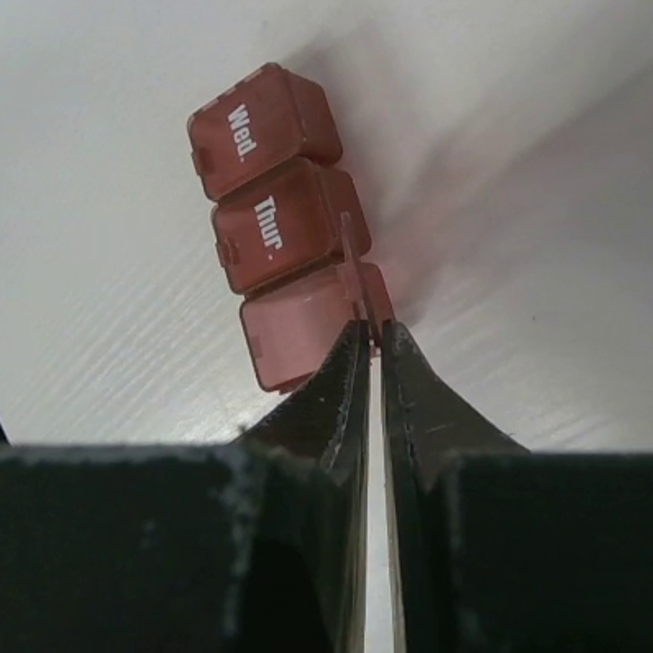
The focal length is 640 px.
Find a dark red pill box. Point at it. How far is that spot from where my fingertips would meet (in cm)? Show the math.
Where the fingertips would meet: pixel (376, 335), depth ≈ 14.9 cm
Dark red pill box: pixel (269, 120), depth ≈ 17.5 cm
Forward = object depth - fingertip depth = 17.5 - 14.9 = 2.6 cm
Right of the fingertips ≈ -2.9 cm
Down from the fingertips ≈ -5.6 cm
Distance = √(forward² + right² + down²) = √(2.6² + (-2.9)² + (-5.6)²) = 6.8 cm
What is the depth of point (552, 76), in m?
0.158
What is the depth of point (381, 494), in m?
0.195
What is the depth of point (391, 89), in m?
0.180
